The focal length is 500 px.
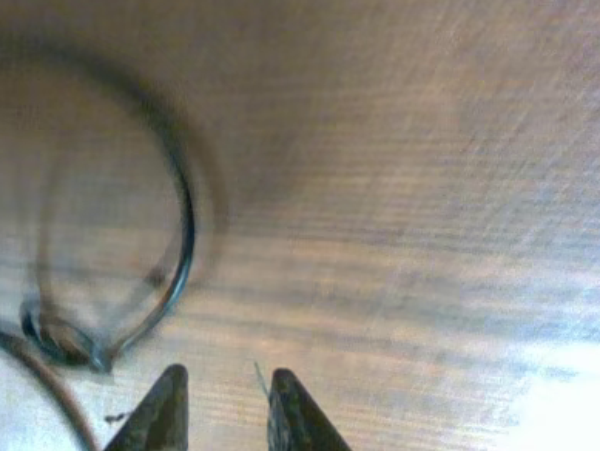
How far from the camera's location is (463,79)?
121 millimetres

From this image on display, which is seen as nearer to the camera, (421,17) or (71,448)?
(421,17)

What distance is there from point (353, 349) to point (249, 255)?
0.04 m

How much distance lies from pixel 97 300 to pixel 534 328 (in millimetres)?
125

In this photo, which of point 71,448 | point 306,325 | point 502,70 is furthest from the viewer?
point 71,448

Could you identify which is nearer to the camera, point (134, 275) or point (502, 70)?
point (502, 70)

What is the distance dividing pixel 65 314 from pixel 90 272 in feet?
0.06

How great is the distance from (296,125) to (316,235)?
0.03 meters

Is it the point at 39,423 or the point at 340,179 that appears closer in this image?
the point at 340,179

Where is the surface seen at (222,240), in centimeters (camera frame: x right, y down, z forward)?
(-2.2, 0.4, 14.3)

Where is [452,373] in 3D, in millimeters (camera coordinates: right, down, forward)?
(39, 38, 137)

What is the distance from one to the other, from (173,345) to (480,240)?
9.3cm

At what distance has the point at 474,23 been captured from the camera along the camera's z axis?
118 mm

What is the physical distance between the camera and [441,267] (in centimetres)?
13.1

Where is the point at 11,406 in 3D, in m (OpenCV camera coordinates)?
(-0.108, 0.068, 0.176)

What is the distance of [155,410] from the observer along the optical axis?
0.237 ft

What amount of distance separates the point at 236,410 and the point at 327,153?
0.272 feet

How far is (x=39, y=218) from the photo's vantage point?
0.15 m

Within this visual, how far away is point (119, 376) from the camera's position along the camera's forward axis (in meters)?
0.16

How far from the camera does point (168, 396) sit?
77mm

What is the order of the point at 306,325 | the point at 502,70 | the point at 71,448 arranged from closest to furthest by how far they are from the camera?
the point at 502,70
the point at 306,325
the point at 71,448

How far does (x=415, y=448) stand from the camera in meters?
0.14

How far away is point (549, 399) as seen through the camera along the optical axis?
13.3cm
